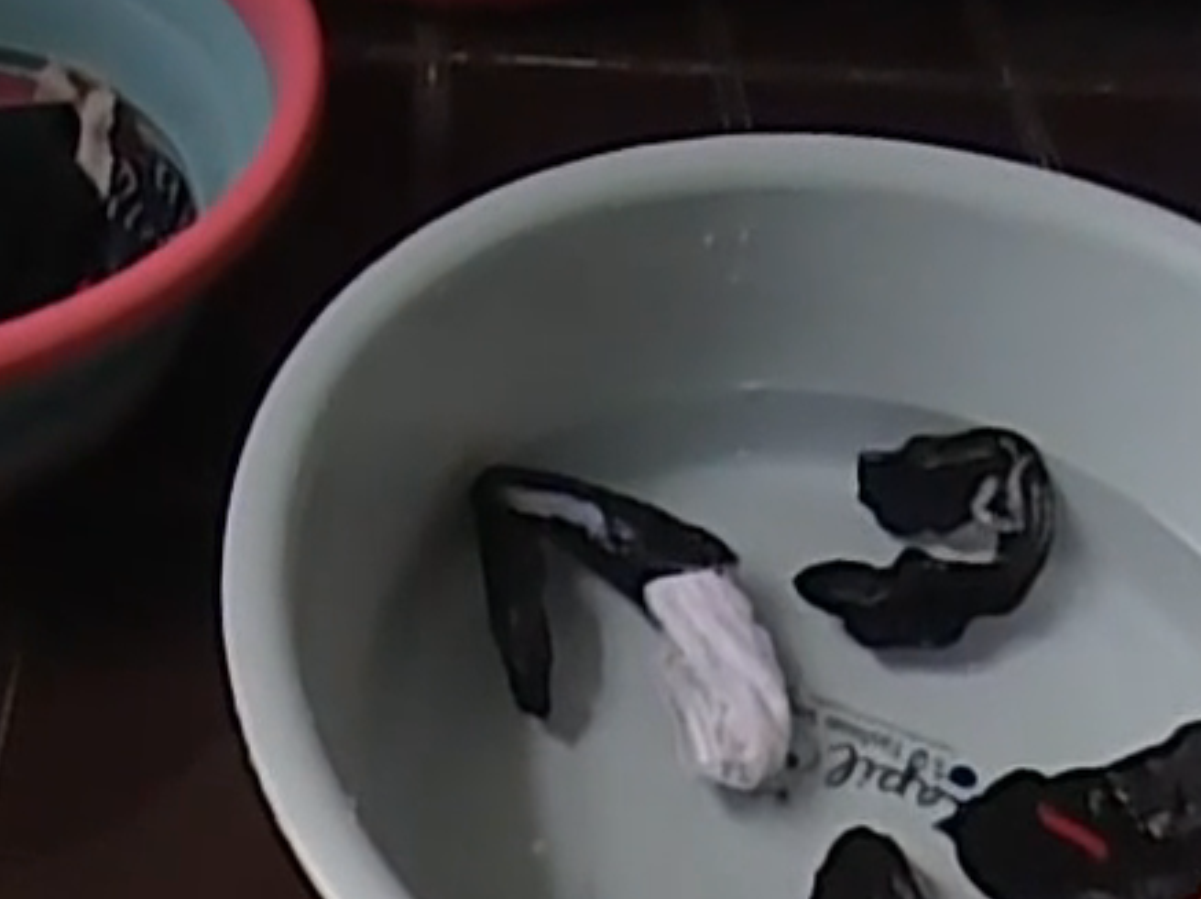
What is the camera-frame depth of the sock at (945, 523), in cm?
63.5
